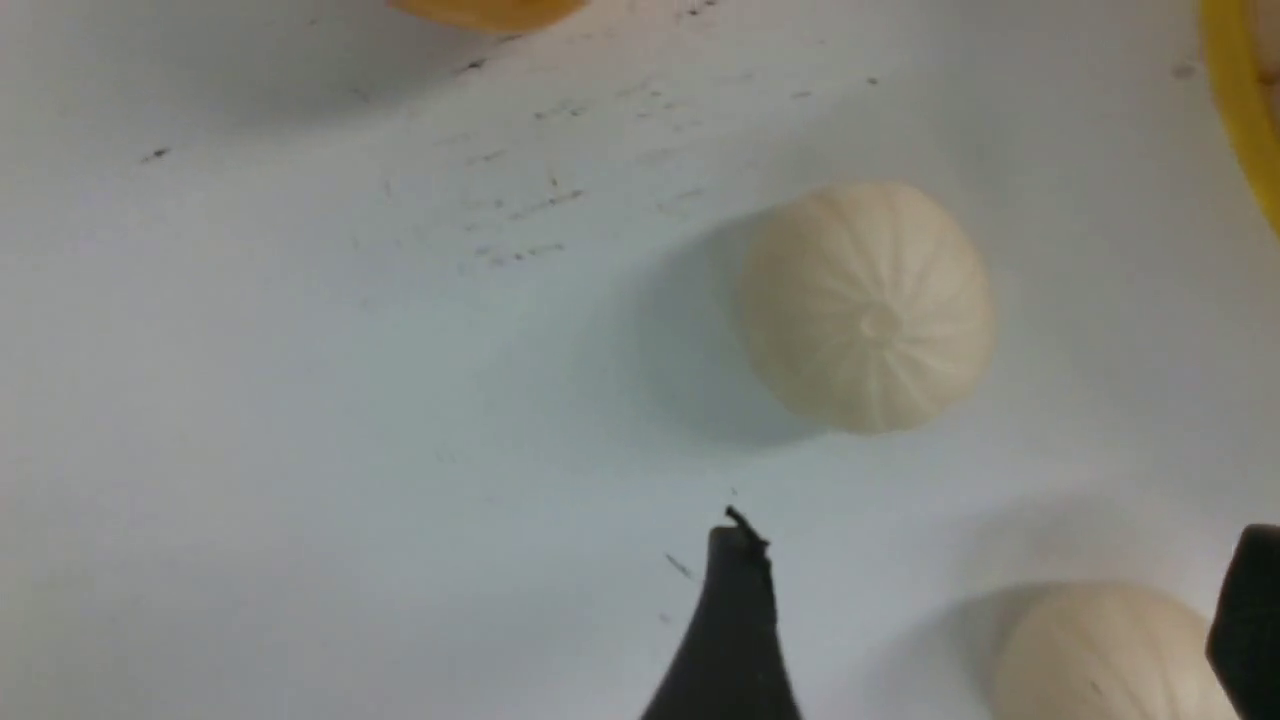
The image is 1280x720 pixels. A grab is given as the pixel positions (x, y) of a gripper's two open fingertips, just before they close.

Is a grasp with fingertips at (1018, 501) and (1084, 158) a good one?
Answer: No

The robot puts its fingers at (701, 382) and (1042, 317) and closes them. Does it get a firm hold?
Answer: Yes

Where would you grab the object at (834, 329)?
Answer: [[834, 472], [895, 132]]

